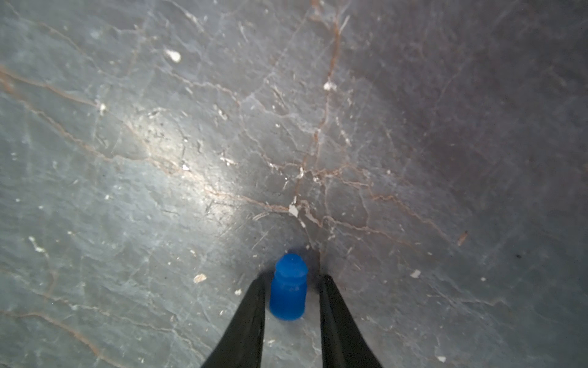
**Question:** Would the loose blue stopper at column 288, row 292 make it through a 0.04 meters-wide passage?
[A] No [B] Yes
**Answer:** [B]

